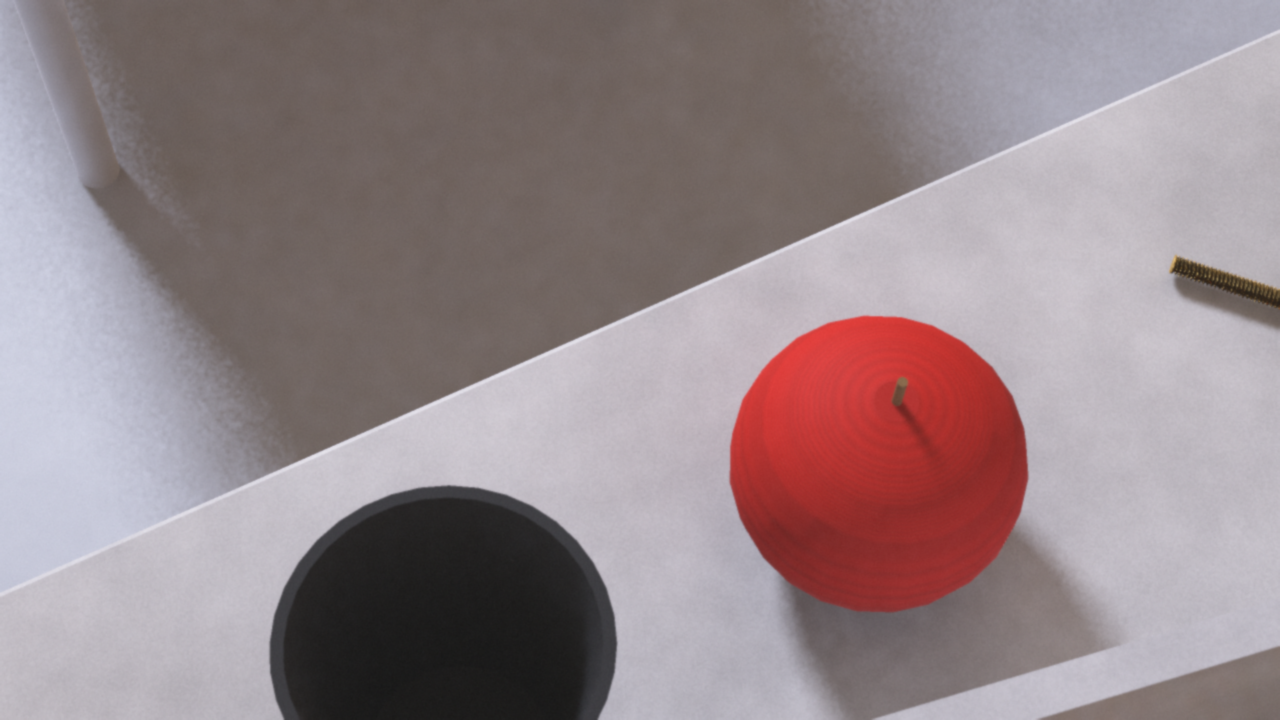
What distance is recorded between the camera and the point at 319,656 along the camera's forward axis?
488 millimetres

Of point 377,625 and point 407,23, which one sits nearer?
point 377,625

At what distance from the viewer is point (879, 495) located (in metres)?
0.504

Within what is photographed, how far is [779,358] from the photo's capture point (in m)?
0.533

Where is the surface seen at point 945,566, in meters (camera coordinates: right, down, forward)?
(0.074, 0.050, 0.514)

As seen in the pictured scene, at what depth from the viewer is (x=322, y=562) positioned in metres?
0.473

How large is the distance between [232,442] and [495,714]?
2.753ft

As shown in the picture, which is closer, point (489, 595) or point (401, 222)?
point (489, 595)

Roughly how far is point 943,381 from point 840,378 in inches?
0.98

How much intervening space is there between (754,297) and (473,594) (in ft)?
0.447

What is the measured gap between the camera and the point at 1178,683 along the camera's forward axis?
430 mm

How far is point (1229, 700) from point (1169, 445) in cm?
13.7

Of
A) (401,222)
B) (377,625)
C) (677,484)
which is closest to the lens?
(377,625)

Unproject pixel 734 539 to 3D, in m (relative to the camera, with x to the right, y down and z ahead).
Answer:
(0.025, 0.048, 0.566)

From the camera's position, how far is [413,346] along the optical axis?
1382 mm

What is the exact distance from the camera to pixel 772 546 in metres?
0.524

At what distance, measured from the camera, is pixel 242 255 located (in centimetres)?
141.0

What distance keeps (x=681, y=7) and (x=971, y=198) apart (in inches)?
36.35

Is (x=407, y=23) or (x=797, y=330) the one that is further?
(x=407, y=23)

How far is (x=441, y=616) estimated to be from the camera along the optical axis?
0.521 metres

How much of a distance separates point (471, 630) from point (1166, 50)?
1108mm

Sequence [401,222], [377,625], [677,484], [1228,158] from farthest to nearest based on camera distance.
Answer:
1. [401,222]
2. [1228,158]
3. [677,484]
4. [377,625]

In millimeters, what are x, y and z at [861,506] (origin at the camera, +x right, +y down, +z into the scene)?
(52, 35, 505)
